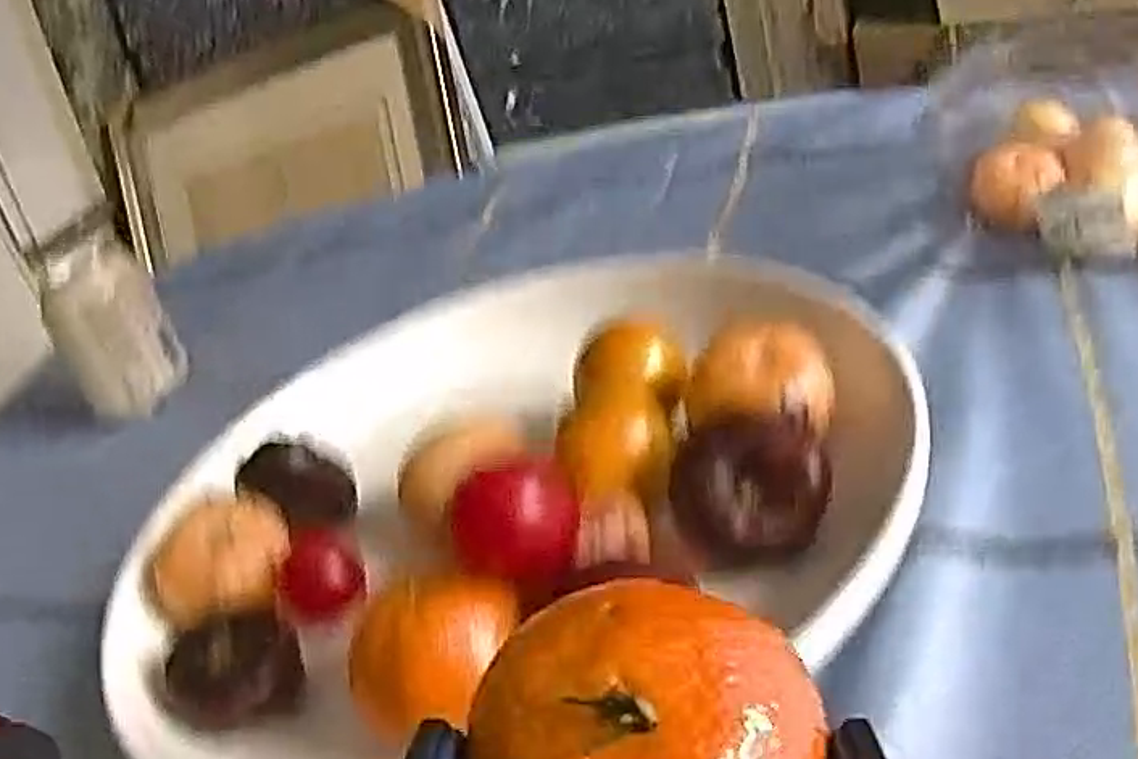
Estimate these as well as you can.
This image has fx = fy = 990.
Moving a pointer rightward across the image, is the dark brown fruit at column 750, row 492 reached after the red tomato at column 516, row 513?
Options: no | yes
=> yes
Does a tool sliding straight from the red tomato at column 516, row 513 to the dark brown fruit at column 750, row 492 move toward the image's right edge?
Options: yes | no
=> yes
